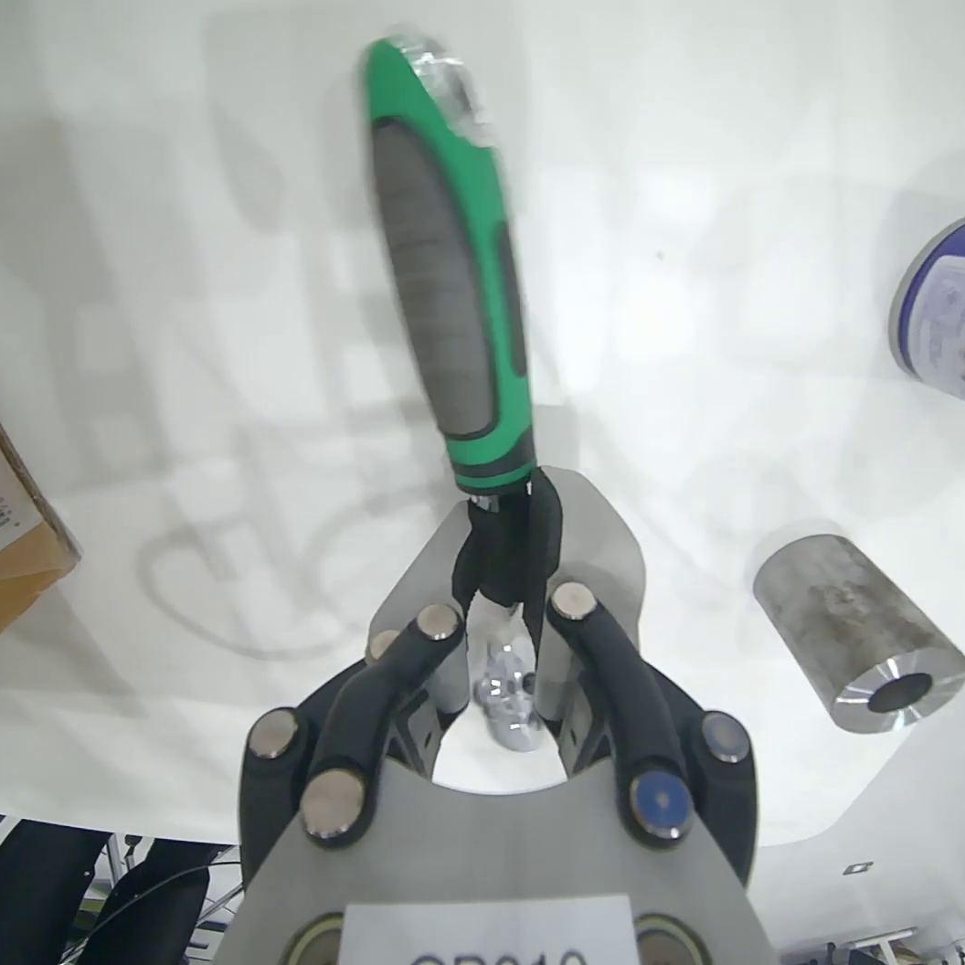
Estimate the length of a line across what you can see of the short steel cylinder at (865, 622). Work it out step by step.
Actual size ≈ 3.8 cm
Opposite edges: (807, 678), (900, 589)
Size in the image = √((900 - 807)² + (678 - 589)²) = 129 px
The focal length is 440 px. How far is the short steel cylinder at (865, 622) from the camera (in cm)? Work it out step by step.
Distance from the camera = focal length × actual size / size in the image = 440 × 3.8 / 129 = 13.0 cm
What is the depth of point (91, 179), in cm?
10.4
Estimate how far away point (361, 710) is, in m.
0.07
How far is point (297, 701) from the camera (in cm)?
21.4
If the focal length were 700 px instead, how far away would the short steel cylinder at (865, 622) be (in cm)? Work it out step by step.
Distance from the camera = focal length × actual size / size in the image = 700 × 3.8 / 129 = 20.6 cm
